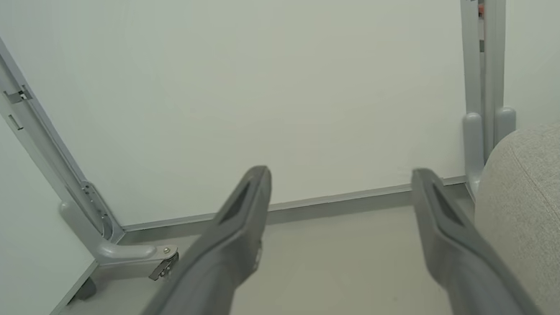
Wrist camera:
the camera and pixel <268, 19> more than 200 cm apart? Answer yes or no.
No

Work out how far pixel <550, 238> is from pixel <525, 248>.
Roughly 3 cm.

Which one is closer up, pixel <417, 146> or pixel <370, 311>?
The nearer one is pixel <370, 311>.

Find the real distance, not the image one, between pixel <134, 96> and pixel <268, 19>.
They're about 34 cm apart.

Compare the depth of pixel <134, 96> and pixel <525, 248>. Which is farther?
pixel <134, 96>

